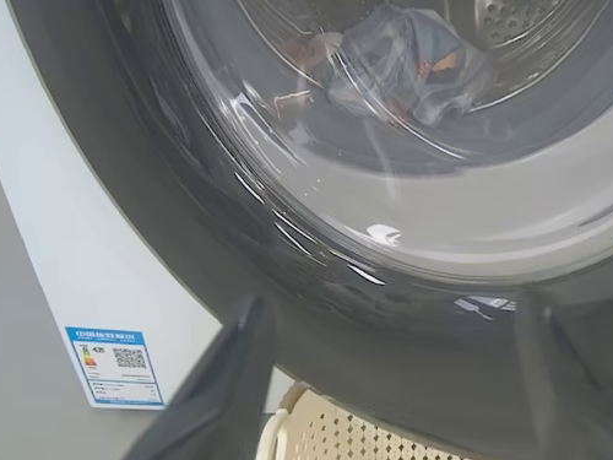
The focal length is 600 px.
<question>Compared with the spot at (162, 352), is the spot at (22, 111) farther from the camera?</question>
<answer>no</answer>
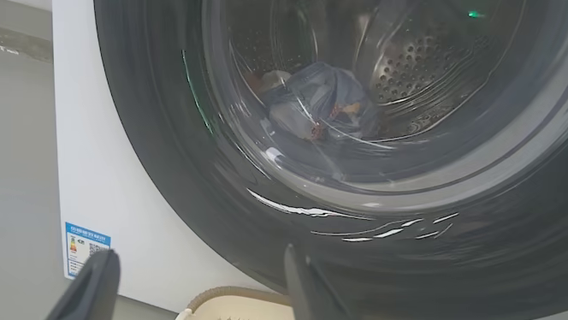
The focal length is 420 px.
<question>Compared with the spot at (263, 86), is the spot at (7, 28) farther from the camera?</question>
<answer>yes</answer>
